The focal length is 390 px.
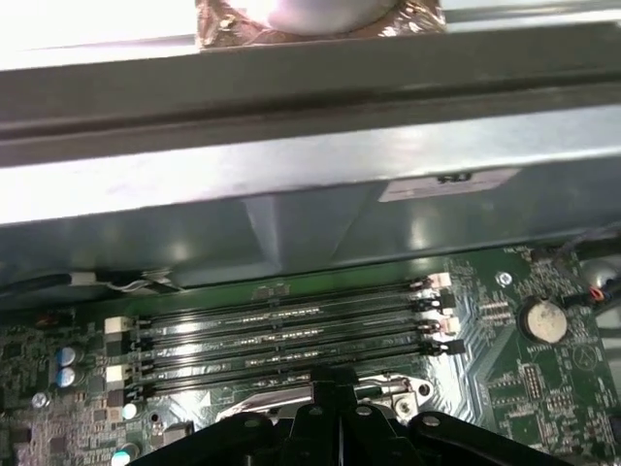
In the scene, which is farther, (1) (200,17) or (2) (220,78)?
(1) (200,17)

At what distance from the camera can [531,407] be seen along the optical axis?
187 mm

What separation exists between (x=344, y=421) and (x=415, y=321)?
90 millimetres

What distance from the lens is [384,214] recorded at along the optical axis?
0.370 ft

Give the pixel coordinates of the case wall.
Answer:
[310,194]

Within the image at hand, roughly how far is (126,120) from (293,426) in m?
0.089

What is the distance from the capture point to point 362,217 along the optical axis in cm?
11.5

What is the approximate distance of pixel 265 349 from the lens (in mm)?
186

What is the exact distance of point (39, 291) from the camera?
154 mm

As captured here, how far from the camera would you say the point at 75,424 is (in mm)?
176

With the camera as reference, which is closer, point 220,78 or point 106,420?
point 220,78

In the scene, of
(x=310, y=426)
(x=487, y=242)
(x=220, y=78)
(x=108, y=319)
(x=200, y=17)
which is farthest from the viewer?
(x=200, y=17)

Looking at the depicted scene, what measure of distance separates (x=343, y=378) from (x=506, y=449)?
0.061m

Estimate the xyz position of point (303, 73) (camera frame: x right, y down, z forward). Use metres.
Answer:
(-0.001, -0.020, 0.048)

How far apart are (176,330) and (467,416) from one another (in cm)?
14.8

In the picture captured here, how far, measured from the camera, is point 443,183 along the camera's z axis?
0.300ft

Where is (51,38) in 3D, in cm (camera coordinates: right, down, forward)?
(-16.6, -12.8, 24.4)

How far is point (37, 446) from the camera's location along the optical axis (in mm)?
173
